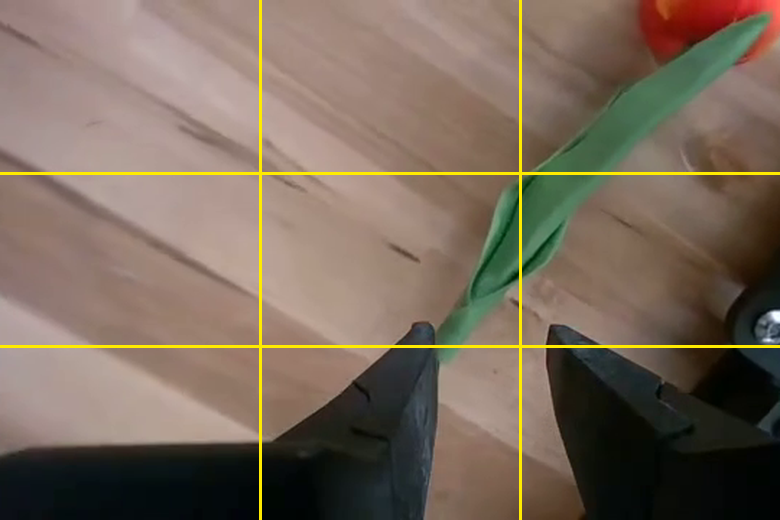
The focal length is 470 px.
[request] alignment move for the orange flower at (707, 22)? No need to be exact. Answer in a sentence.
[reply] For the TCP to aim directly at the orange flower at (707, 22), the required in-plane correction is 4 centimeters right and 7 centimeters up.
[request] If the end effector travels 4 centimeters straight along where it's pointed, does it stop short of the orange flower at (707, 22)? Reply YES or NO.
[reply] NO
